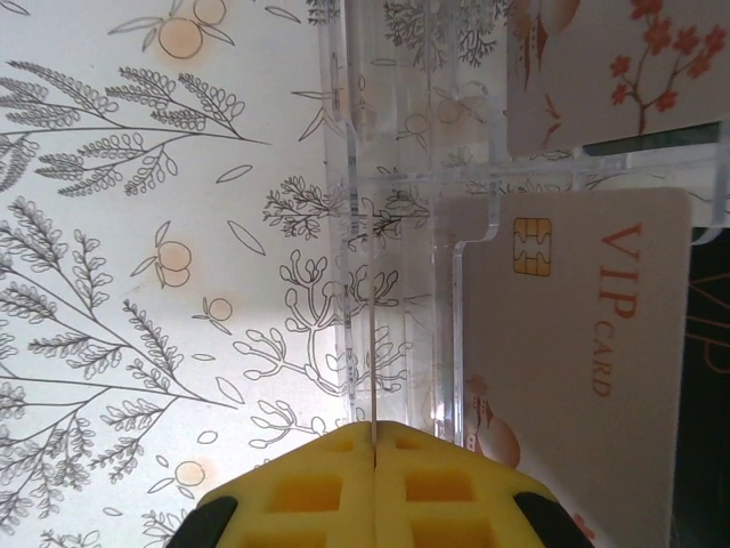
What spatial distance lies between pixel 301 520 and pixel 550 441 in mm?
47

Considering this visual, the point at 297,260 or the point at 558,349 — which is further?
the point at 297,260

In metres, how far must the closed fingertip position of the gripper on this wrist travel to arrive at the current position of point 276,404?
0.055

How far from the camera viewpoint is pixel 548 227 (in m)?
0.079

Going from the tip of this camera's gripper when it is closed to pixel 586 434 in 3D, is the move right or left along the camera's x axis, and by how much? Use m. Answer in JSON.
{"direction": "right", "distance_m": 0.035}

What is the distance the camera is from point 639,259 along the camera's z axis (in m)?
0.061

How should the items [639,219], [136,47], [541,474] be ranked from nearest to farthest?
1. [639,219]
2. [541,474]
3. [136,47]

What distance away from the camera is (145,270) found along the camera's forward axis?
130mm

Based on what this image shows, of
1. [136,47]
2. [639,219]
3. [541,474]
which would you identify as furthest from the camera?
[136,47]

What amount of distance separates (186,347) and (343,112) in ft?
0.275

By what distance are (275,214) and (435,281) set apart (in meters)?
0.050

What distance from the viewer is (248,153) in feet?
0.417

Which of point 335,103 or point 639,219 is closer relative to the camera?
point 639,219

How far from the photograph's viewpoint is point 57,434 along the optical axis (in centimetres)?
13.6

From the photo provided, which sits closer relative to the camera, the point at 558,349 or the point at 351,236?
the point at 558,349

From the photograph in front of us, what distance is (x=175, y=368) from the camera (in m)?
0.135

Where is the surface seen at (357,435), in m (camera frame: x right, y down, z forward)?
(-0.002, 0.030, 0.083)

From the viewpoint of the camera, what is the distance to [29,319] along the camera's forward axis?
0.130 meters

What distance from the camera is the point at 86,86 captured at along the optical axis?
121mm

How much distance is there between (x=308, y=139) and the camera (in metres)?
0.128

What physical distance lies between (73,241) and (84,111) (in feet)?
0.120

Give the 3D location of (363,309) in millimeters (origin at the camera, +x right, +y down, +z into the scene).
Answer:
(-2, 11, 136)

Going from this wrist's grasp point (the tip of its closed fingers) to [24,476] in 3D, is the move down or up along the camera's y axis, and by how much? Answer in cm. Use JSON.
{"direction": "down", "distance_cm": 2.8}

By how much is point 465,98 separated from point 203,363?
11.1 cm

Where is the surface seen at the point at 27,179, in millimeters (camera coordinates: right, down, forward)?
(-96, -26, 124)

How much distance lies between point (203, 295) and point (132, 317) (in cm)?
2.2

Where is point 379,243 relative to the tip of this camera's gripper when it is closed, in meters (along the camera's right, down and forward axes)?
(0.002, -0.044, 0.039)
